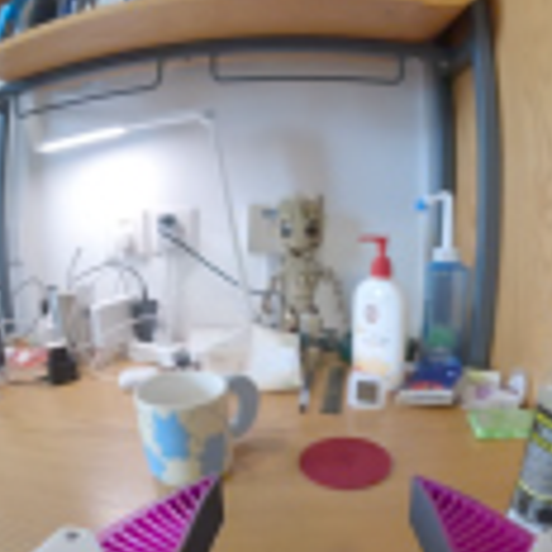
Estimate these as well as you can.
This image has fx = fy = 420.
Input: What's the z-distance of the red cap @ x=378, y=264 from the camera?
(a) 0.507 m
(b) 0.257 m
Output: a
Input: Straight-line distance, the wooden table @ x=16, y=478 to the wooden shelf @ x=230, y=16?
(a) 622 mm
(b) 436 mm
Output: a
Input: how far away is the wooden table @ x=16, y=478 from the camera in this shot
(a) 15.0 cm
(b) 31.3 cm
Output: b
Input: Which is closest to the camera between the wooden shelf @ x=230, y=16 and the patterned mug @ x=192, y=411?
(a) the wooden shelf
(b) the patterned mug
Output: b
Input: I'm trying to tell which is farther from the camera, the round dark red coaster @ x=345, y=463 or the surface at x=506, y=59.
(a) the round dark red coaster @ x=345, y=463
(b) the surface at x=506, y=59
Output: b
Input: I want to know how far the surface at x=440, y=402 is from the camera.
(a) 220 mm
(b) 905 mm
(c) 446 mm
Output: c
